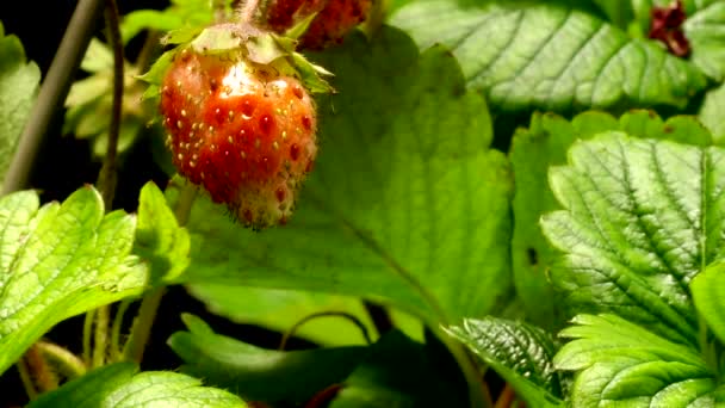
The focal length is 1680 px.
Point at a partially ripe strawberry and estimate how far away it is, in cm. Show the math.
Position in the image: (240, 133)
Endpoints: (183, 51), (292, 209)
Apparent size = √((292 − 183)² + (209 − 51)²) = 192 px
Real size ≈ 2.4 cm
Depth = focal length × real size / apparent size = 1680 × 2.4 / 192 = 21.0 cm
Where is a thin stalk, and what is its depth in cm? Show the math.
Position in the image: (154, 295)
Endpoints: (130, 359), (192, 185)
Apparent size = √((192 − 130)² + (359 − 185)²) = 185 px
Real size ≈ 2.7 cm
Depth = focal length × real size / apparent size = 1680 × 2.7 / 185 = 24.5 cm
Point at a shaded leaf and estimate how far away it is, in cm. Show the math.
Position in the image: (383, 193)
Endpoints: (192, 282), (488, 117)
Apparent size = √((488 − 192)² + (282 − 117)²) = 339 px
Real size ≈ 5.0 cm
Depth = focal length × real size / apparent size = 1680 × 5.0 / 339 = 24.8 cm
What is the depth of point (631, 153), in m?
0.236
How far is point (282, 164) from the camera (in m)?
0.213
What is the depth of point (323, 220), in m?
0.250
